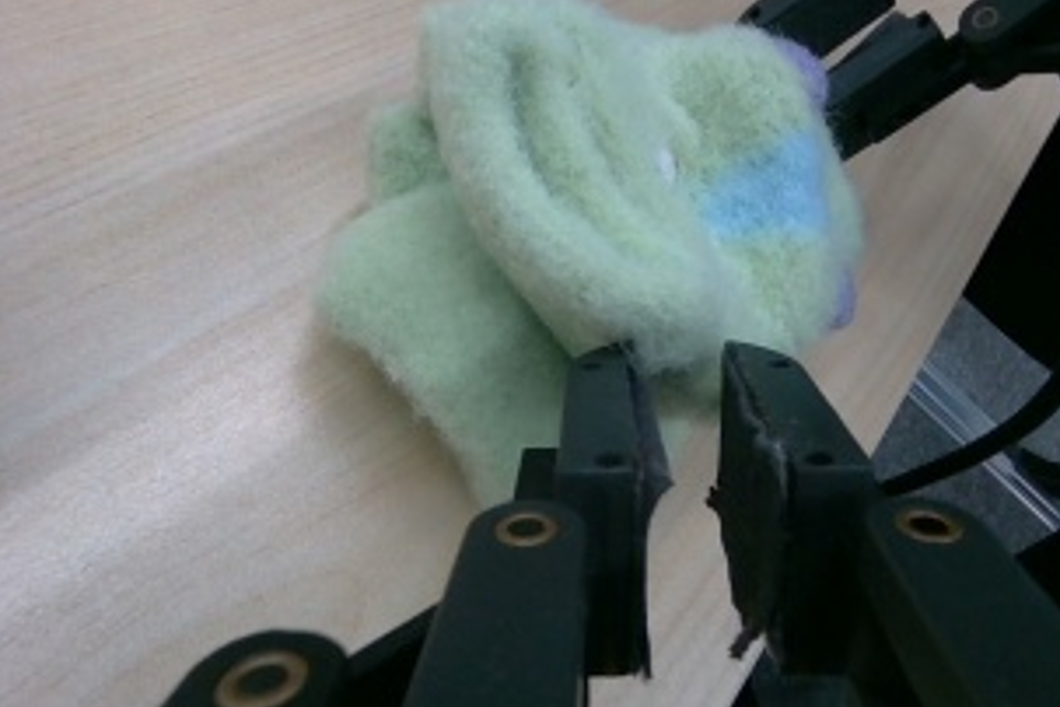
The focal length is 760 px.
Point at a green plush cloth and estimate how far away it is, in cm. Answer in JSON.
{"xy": [617, 201], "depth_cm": 10.6}
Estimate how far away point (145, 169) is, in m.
0.135
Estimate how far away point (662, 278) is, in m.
0.104
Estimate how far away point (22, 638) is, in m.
0.098
